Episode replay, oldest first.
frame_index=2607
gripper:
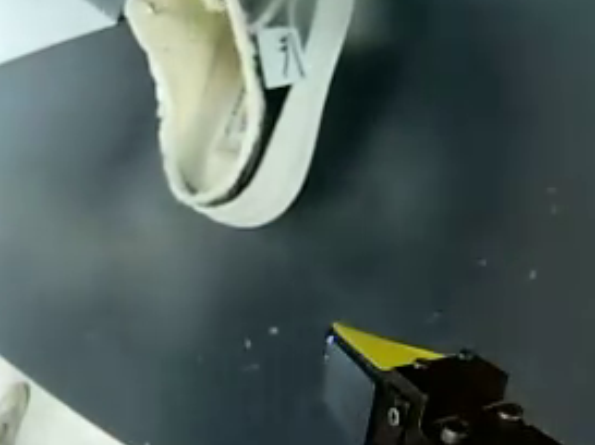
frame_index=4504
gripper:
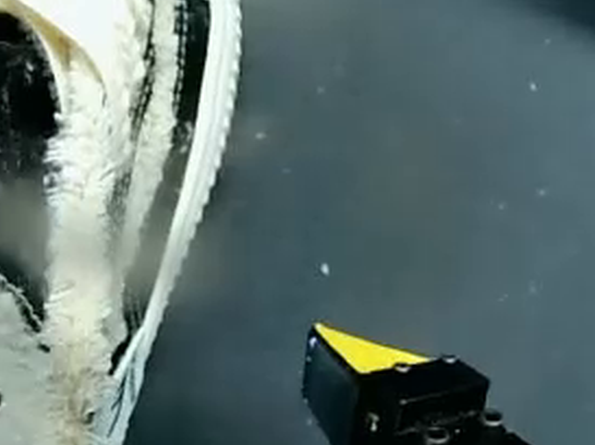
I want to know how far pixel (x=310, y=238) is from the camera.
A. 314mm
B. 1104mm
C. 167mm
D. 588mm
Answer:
C.
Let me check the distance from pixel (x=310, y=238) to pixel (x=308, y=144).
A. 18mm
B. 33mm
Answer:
B.
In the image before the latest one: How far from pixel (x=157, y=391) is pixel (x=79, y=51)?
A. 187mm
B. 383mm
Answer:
B.
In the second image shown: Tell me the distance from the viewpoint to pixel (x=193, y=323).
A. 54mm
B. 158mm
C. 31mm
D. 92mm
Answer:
B.
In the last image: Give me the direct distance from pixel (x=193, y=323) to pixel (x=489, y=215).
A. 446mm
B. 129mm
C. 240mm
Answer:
B.
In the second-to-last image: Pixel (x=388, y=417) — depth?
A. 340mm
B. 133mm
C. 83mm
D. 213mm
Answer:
C.
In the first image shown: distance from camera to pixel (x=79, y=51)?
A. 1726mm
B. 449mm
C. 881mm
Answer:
B.
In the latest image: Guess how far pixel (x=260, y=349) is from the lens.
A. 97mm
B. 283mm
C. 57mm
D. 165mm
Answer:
D.
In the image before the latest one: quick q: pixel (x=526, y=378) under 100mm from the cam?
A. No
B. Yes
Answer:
A.
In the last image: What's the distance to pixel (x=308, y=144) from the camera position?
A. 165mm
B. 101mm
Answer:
A.
